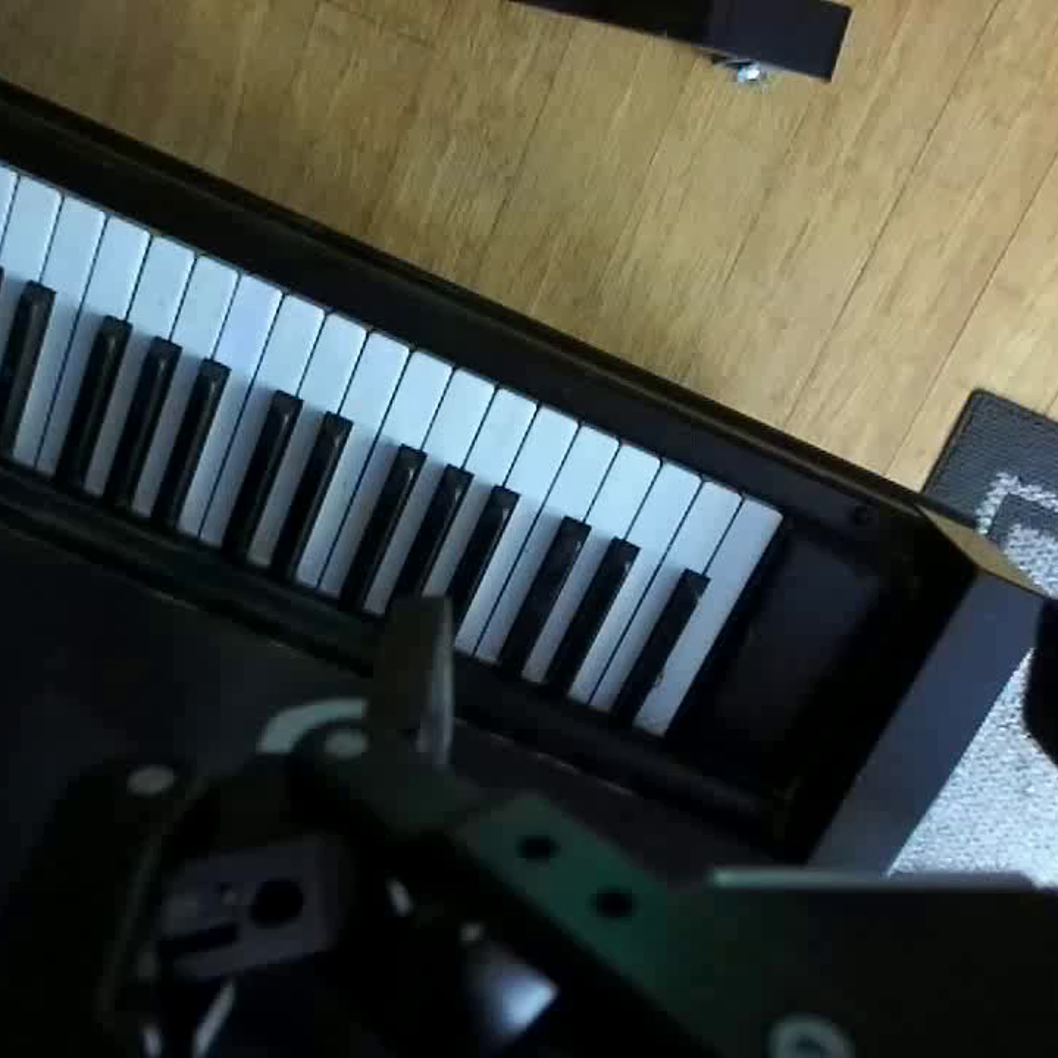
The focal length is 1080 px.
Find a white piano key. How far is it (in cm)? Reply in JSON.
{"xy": [757, 519], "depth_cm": 56.2}
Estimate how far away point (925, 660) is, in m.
0.52
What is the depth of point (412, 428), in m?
0.56
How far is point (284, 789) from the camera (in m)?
0.12
